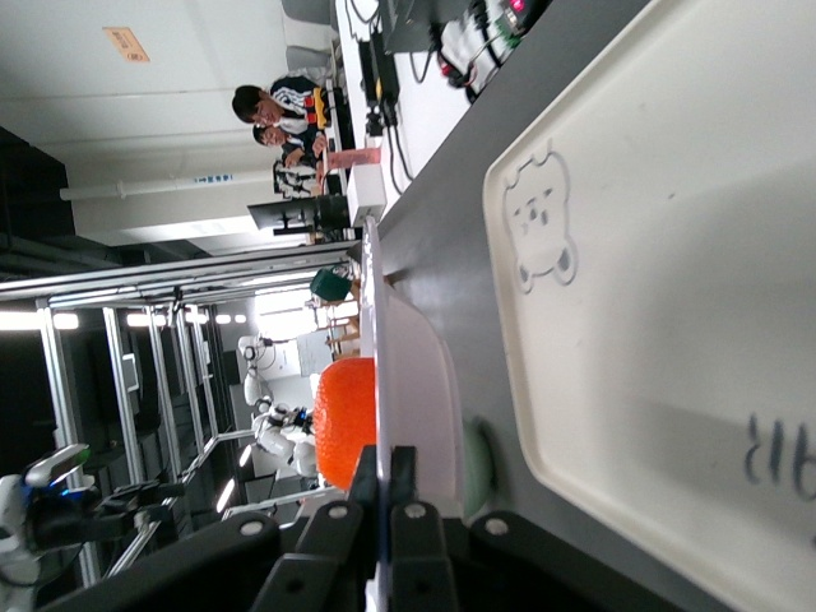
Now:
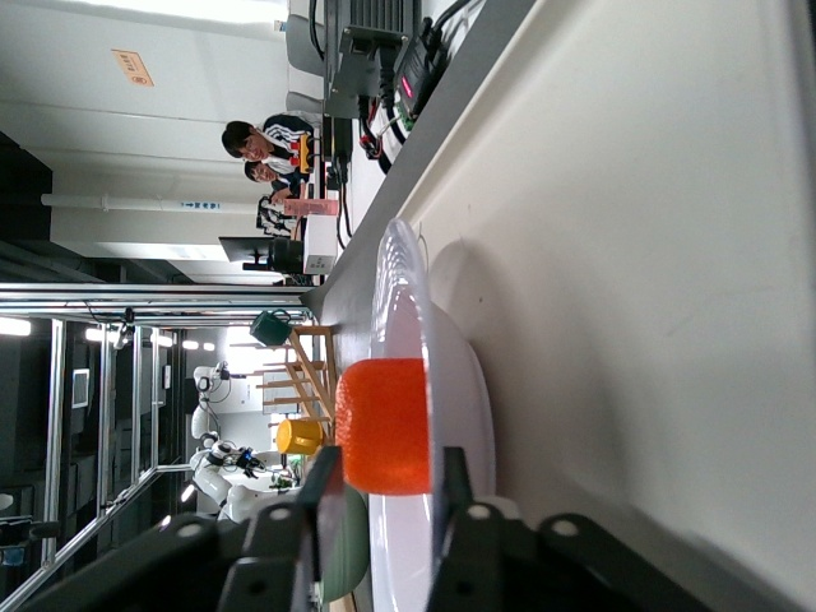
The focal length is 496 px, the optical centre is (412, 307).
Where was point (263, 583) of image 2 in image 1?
on the gripper
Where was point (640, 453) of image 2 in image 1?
out of view
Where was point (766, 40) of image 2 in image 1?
out of view
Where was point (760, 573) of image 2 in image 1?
out of view
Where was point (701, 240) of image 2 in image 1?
out of view
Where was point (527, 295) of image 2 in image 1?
[756, 175]
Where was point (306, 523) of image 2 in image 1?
on the gripper
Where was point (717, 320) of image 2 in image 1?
out of view
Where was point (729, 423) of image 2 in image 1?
out of view
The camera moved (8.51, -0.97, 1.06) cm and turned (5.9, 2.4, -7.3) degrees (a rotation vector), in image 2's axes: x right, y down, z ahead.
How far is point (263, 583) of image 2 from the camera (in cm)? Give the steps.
In image 1: it moves with the camera, so can't triangulate
Estimated depth ≈ 8.9 cm
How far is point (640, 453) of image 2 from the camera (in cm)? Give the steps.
In image 1: out of view, so can't triangulate
Estimated depth ≈ 12.6 cm
